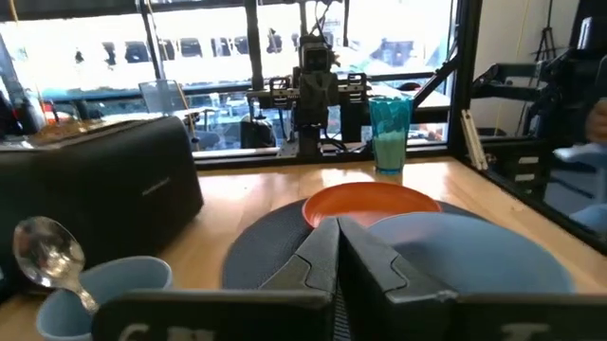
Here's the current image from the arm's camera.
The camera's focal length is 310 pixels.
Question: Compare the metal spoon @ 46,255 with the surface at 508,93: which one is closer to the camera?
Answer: The metal spoon @ 46,255.

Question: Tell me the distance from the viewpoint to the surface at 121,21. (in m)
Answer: 3.062 metres.

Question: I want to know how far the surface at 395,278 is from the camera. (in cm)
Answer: 6.3 centimetres.

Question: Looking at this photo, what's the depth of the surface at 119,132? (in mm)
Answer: 375 millimetres.

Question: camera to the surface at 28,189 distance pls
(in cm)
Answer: 29.6 centimetres.

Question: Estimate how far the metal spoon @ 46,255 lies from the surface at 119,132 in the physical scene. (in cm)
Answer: 20.9 centimetres.

